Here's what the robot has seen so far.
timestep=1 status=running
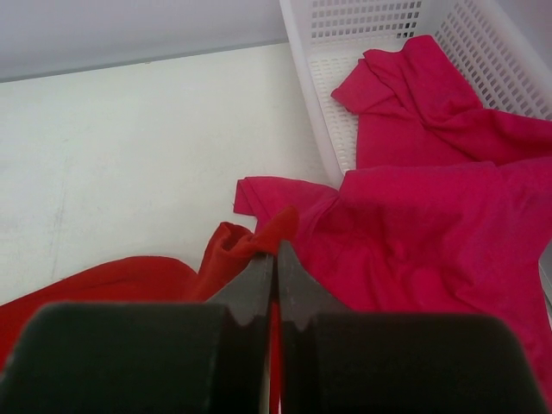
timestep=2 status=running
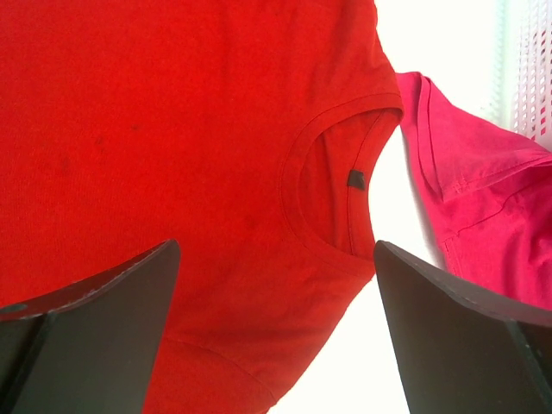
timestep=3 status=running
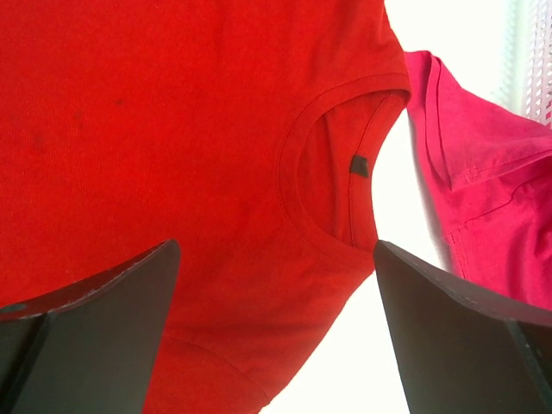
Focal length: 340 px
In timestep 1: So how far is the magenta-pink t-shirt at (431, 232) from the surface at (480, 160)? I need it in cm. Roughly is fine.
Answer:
Between the magenta-pink t-shirt at (431, 232) and the surface at (480, 160), the distance is 16 cm.
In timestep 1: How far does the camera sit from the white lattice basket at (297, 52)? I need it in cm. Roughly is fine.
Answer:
The white lattice basket at (297, 52) is at a depth of 38 cm.
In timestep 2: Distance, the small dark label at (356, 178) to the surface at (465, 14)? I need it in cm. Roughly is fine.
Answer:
The small dark label at (356, 178) and the surface at (465, 14) sit about 26 cm from each other.
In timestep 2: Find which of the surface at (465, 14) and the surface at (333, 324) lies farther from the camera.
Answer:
Of the pair the surface at (465, 14) and the surface at (333, 324), the one farther out is the surface at (465, 14).
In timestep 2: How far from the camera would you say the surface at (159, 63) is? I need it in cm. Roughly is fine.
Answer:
Measured from the camera, the surface at (159, 63) is 33 cm away.
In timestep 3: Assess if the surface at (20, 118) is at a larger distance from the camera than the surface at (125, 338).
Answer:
Yes.
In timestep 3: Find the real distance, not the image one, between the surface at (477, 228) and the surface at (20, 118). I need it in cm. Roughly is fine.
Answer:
The actual distance between the surface at (477, 228) and the surface at (20, 118) is close to 39 cm.
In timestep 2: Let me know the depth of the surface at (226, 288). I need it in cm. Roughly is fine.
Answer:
The distance between the lens and the surface at (226, 288) is 29 cm.
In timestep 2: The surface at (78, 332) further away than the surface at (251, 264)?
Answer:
No.
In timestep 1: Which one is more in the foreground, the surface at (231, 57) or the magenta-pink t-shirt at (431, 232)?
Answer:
Weighing the surface at (231, 57) against the magenta-pink t-shirt at (431, 232) for camera distance, the nearer is the magenta-pink t-shirt at (431, 232).
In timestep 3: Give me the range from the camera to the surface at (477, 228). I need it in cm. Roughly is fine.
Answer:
From where the picture was taken, the surface at (477, 228) is about 30 cm away.
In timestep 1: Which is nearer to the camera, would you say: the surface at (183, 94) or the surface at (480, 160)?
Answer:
Depth-wise, of the surface at (183, 94) and the surface at (480, 160), the nearer is the surface at (480, 160).
